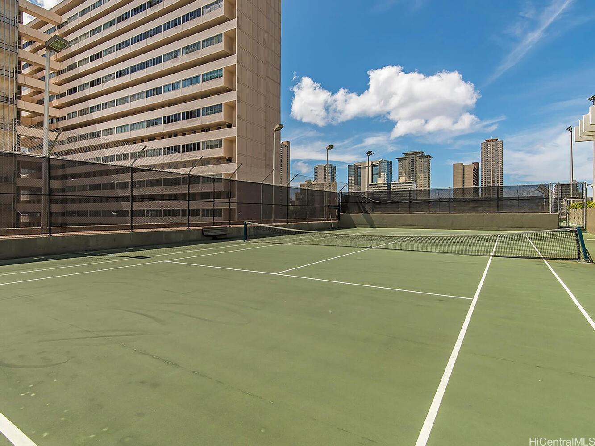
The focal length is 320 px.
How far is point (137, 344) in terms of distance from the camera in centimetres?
358

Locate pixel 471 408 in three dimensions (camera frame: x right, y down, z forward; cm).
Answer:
(131, 140, 241)

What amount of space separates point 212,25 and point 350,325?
182 feet

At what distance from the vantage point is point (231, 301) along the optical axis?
5359 mm

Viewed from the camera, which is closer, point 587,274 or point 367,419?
point 367,419

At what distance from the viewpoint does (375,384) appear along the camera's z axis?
9.01 feet

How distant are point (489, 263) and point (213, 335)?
9631 mm

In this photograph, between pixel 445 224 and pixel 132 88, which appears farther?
pixel 132 88

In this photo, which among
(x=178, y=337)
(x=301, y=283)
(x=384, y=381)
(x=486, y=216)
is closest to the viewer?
(x=384, y=381)

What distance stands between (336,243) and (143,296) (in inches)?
478

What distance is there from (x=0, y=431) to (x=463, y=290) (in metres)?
6.85

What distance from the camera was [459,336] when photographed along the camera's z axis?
3916mm

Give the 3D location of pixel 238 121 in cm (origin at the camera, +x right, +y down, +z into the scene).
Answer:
(-838, -1444, 4562)

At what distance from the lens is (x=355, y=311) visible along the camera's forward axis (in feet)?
16.0

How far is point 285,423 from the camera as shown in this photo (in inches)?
87.2

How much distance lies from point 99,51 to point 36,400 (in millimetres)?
75309

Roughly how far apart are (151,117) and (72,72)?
2624cm

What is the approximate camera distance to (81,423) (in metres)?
2.22

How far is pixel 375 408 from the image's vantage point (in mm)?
2400

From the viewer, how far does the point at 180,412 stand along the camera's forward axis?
7.69 ft

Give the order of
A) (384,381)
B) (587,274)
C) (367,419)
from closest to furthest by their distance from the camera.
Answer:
(367,419) → (384,381) → (587,274)

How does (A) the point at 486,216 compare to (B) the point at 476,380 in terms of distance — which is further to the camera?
(A) the point at 486,216

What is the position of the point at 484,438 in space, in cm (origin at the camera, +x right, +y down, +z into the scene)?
(122, 141, 209)
